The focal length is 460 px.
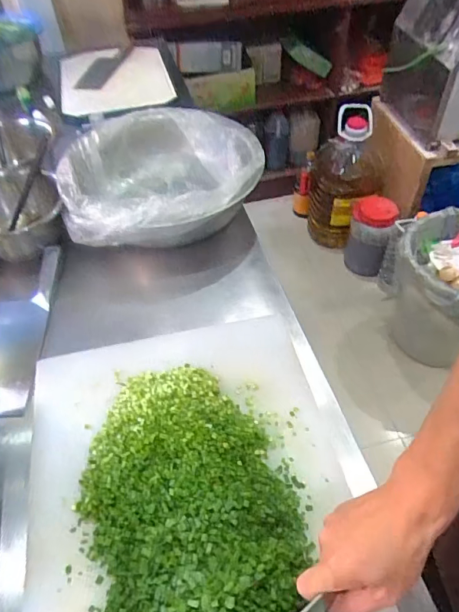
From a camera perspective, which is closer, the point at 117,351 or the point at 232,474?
the point at 232,474

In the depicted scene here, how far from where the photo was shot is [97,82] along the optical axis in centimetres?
114.6

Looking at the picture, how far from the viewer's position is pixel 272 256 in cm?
164.4

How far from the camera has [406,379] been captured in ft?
4.599

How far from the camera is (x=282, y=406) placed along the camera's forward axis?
595mm

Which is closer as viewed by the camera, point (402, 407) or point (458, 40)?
point (458, 40)

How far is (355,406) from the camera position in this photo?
1.359 m

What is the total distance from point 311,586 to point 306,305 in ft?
3.815

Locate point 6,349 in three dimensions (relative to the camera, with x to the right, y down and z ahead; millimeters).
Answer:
(-319, 63, 665)

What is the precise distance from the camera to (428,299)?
3.816 ft

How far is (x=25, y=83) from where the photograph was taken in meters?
1.078

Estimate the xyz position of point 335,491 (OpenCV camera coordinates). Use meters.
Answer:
(0.120, 0.210, 0.524)

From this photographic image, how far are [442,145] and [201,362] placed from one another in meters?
1.073

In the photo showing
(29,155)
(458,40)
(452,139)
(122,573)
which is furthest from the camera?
(452,139)

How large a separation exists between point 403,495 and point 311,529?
0.158m

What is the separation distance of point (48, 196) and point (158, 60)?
542 mm

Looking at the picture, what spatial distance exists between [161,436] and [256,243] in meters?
0.380

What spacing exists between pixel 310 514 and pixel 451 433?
0.692 feet

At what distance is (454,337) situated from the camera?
127.0cm

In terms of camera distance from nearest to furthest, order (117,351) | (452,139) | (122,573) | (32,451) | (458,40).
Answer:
(122,573) < (32,451) < (117,351) < (458,40) < (452,139)

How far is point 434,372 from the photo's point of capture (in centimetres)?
139.8

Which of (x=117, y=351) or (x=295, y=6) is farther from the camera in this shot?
(x=295, y=6)

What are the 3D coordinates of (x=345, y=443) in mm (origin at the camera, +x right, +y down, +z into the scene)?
(141, 166, 562)
